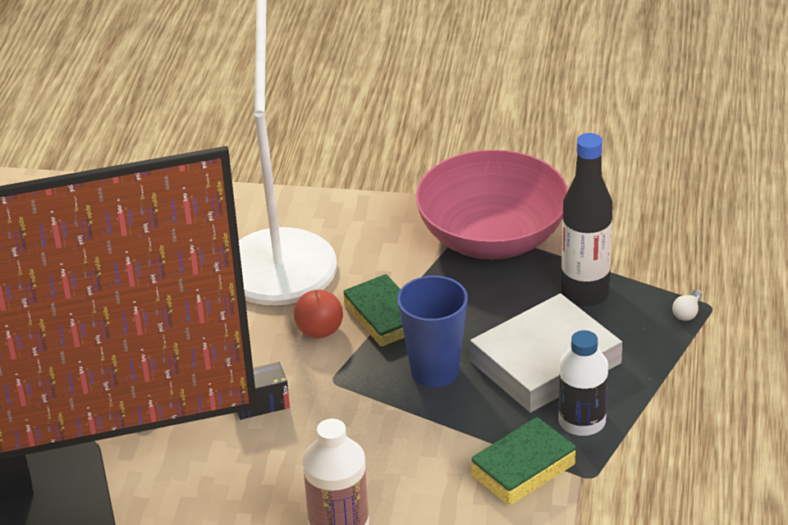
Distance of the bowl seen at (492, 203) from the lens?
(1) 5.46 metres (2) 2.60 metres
(2)

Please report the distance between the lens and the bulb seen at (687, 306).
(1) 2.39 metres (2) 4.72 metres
(1)

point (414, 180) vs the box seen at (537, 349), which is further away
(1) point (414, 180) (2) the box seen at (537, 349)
(1)

